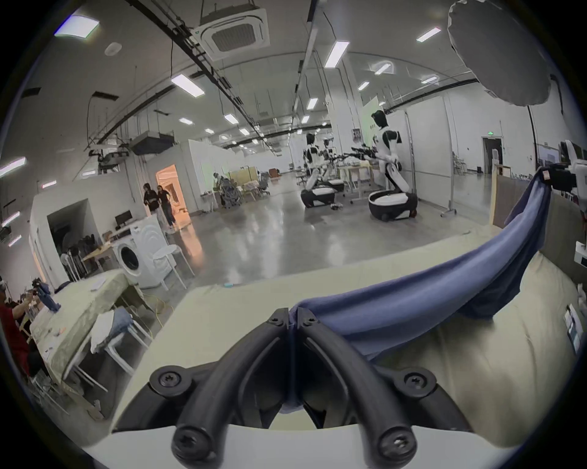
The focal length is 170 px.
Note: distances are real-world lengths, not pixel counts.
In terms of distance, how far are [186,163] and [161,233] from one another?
5084 millimetres

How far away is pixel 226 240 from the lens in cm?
297.9

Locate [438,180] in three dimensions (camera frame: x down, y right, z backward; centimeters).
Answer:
(-87.6, 231.0, -203.8)

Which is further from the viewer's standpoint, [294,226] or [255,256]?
[294,226]

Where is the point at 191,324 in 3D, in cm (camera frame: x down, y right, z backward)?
(35.7, -40.7, -55.3)

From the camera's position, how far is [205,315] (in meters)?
0.597

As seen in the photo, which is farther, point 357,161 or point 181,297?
point 357,161

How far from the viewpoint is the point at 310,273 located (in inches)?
29.67

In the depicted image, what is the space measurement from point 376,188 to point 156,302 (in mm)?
5199

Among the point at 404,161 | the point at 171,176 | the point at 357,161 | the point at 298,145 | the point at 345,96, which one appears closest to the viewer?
the point at 404,161

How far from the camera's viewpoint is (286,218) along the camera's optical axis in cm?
342.2

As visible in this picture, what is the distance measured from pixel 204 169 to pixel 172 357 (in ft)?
24.894

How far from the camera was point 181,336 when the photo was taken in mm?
492

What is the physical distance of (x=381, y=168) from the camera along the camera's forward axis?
211.8 cm

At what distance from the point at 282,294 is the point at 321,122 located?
28.807 feet

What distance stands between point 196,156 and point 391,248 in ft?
23.720

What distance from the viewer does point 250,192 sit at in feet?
21.873

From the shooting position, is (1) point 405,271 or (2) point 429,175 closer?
(1) point 405,271

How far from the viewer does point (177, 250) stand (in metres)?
1.628

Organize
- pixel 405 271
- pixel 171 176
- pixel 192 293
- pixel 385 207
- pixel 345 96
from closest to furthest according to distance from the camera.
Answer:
pixel 405 271 < pixel 192 293 < pixel 385 207 < pixel 345 96 < pixel 171 176

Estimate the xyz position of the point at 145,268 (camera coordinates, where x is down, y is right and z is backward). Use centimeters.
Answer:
(41.1, -181.8, -159.9)

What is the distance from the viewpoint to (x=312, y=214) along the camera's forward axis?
3.267 m

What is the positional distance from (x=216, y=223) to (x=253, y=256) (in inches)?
107.42
